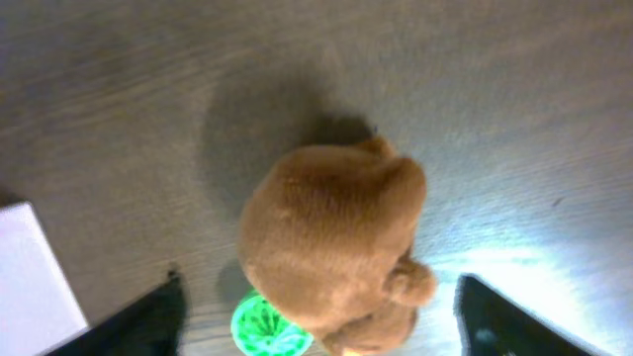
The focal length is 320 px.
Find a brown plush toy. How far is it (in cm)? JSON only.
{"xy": [331, 251], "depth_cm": 12.7}
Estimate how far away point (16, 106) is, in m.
0.199
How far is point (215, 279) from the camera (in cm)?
22.1
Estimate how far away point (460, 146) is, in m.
0.196
